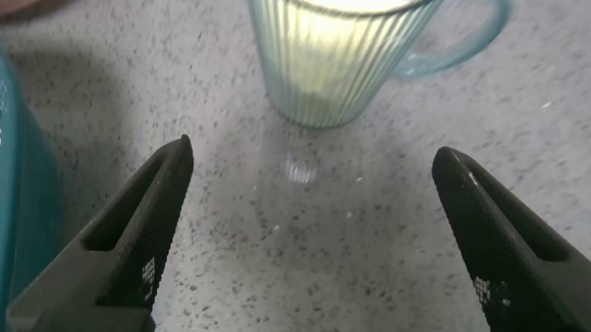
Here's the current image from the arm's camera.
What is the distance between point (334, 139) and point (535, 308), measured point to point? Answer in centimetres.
14.5 cm

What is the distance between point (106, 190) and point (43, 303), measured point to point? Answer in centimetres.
14.2 cm

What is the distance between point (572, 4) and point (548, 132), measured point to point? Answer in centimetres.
10.8 cm

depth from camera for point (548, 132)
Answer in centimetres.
21.6 cm

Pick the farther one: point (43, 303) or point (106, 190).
point (106, 190)

